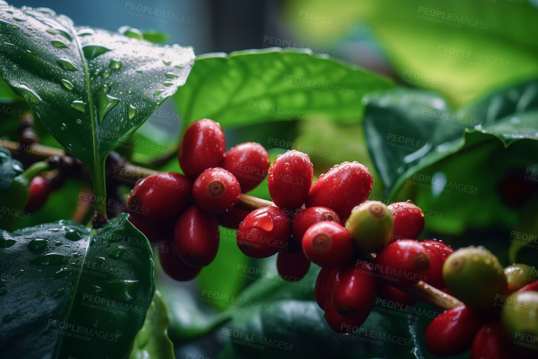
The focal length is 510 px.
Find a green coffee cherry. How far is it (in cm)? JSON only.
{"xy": [475, 277], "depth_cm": 9.6}
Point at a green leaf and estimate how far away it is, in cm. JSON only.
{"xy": [274, 88], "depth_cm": 17.9}
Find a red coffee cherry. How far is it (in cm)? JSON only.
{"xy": [341, 188], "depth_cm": 11.6}
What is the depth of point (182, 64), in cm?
13.4
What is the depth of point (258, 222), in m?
0.11
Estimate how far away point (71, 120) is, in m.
0.13
